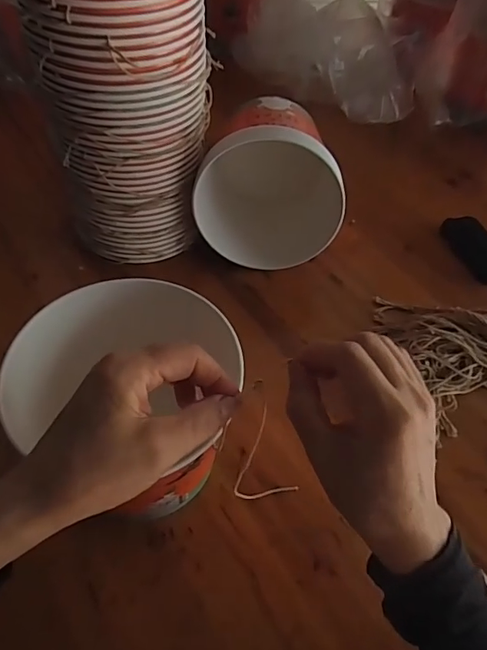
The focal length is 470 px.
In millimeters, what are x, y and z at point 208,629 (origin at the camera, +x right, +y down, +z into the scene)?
(-26, 224, 346)

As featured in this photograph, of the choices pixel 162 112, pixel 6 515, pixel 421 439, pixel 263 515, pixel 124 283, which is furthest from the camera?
pixel 162 112

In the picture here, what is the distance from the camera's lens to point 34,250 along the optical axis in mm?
579

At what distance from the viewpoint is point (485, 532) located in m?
0.404

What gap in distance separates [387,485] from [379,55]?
723 mm

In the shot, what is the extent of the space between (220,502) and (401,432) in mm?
223

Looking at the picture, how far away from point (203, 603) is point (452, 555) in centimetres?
19.3

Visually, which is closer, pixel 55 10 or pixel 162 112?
pixel 55 10

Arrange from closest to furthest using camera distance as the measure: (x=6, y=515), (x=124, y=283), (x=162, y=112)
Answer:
(x=6, y=515) < (x=124, y=283) < (x=162, y=112)

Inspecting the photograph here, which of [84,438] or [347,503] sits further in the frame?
[347,503]

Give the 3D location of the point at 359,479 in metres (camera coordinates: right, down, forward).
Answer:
(0.060, 0.080, 0.244)

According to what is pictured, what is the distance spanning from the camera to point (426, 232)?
0.643 m

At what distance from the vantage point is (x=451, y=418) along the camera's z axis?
464 mm

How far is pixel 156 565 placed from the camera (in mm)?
373

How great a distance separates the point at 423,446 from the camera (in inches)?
9.63

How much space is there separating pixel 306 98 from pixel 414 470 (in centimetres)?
74.4

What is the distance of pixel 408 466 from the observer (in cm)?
23.9

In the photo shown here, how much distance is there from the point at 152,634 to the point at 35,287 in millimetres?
373

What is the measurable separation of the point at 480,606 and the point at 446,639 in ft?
0.084

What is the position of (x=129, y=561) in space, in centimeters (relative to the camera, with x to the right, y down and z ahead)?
(-9.1, 18.8, 37.4)

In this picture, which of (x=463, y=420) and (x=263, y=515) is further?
(x=463, y=420)

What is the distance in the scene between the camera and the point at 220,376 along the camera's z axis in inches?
10.37

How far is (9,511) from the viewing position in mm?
215
